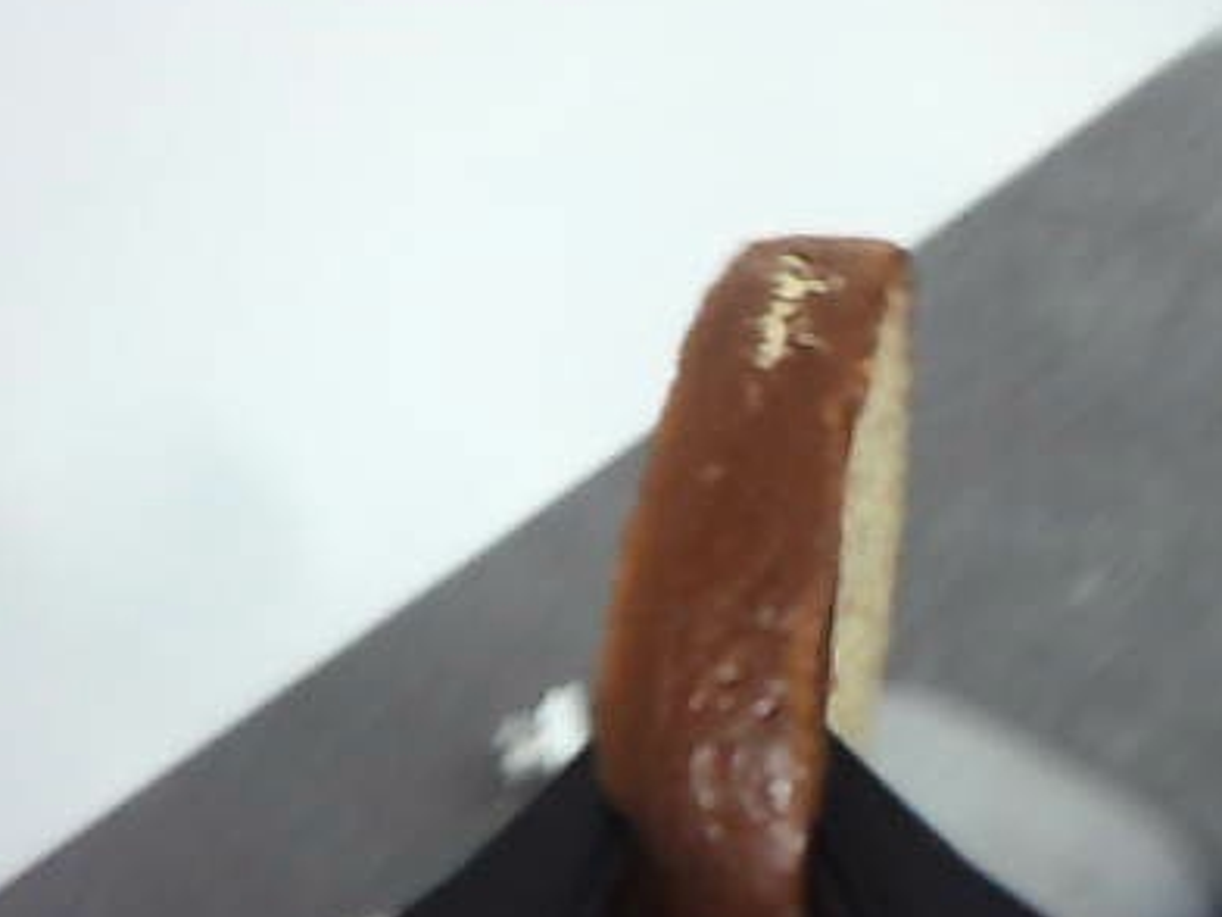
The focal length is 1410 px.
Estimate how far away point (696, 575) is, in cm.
10.0
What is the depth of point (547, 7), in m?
0.69
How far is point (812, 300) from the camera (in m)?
0.12
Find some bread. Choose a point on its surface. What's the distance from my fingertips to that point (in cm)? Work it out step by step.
Where the fingertips would meet: at (711, 743), depth ~ 13.3 cm
Bread: at (746, 625), depth ~ 9.8 cm
Ahead = object depth - fingertip depth = 9.8 - 13.3 = -3.5 cm
Right of the fingertips ~ 0.2 cm
Down from the fingertips ~ -1.5 cm
Straight-line distance = sqrt(ahead**2 + right**2 + down**2) = sqrt((-3.5)**2 + 0.2**2 + (-1.5)**2) = 3.8 cm
